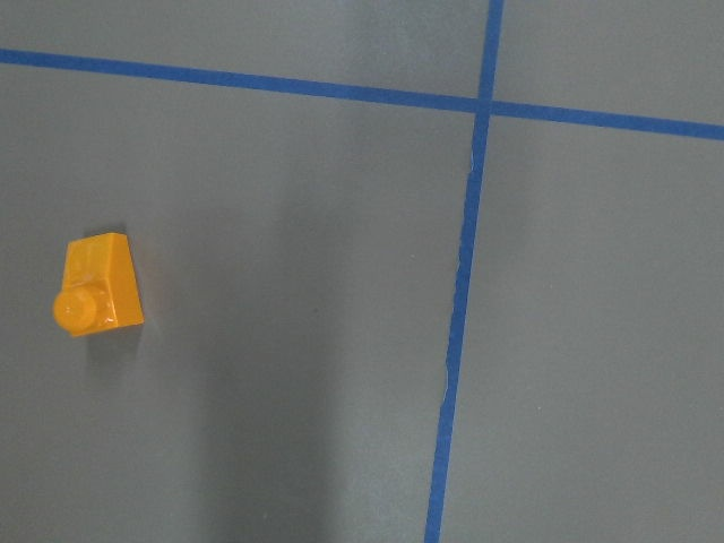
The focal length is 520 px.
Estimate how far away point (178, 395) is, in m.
0.360
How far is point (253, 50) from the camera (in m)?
0.364
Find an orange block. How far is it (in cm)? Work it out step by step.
Pixel: (98, 300)
Edges: (61, 291), (133, 276)
Span in the image = √((133 − 61)² + (291 − 276)²) = 74 px
Physical span ≈ 4.9 cm
Distance from the camera = focal length × physical span ÷ span in the image = 520 × 4.9 ÷ 74 = 34.4 cm
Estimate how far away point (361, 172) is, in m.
0.360
